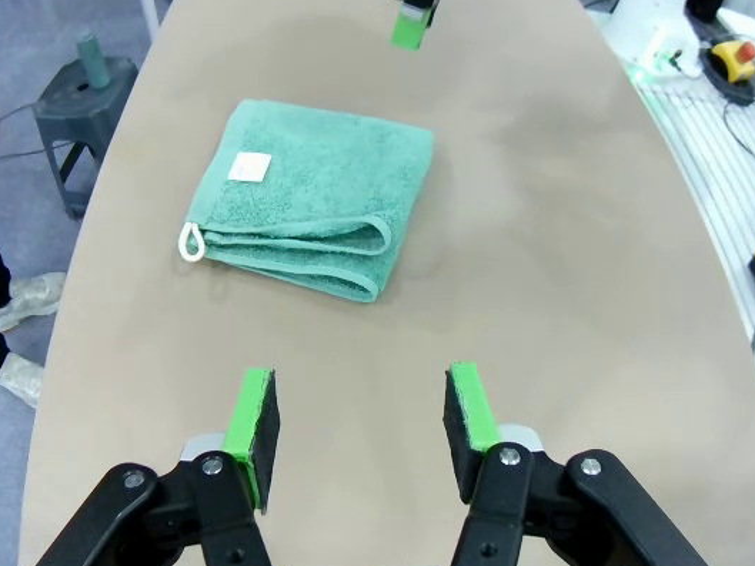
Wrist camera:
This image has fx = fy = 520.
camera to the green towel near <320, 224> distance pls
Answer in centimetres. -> 38.8 centimetres
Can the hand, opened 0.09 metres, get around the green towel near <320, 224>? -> No
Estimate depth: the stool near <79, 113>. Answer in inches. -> 46.3 inches
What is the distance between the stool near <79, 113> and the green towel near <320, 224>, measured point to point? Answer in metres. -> 1.109 metres
